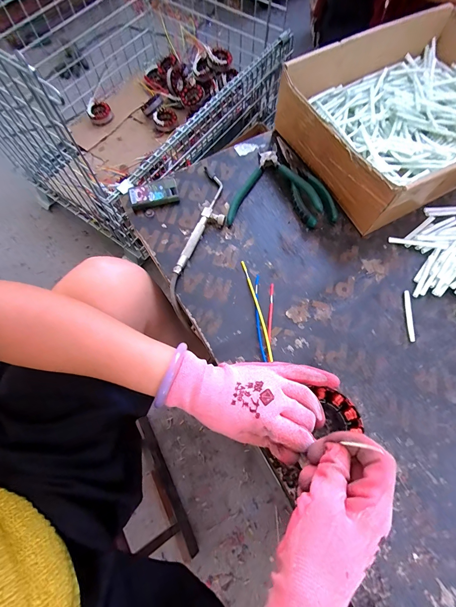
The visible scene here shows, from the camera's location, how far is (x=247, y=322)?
36.5 cm

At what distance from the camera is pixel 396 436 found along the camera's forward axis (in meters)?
0.321

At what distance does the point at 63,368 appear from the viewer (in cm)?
28.3

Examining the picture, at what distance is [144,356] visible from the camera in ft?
0.965

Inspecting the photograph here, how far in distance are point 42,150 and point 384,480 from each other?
1.050m

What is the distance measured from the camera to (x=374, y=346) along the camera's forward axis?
1.167 ft

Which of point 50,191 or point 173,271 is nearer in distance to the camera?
point 173,271

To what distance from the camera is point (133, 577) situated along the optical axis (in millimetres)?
365

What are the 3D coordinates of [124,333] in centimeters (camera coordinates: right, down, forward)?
(-10.3, 3.0, 29.3)

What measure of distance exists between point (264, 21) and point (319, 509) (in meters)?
1.270

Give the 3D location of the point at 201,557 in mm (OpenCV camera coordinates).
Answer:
(-66, 620, 720)

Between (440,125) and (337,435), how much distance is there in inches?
19.15

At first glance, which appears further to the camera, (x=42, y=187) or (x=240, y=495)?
(x=42, y=187)

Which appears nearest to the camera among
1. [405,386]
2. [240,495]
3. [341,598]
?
[341,598]

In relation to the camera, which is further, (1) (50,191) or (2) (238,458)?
(1) (50,191)

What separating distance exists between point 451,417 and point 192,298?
32.6cm

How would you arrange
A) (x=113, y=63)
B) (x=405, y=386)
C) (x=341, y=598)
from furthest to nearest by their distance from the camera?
1. (x=113, y=63)
2. (x=405, y=386)
3. (x=341, y=598)

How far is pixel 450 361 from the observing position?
0.352 meters

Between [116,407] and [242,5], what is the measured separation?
4.084 ft

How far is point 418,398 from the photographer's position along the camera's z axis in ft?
1.105

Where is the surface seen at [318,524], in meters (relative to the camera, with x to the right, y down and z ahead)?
(0.062, 0.151, 0.202)

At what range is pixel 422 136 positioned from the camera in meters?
0.448

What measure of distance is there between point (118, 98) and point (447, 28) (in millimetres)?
1142
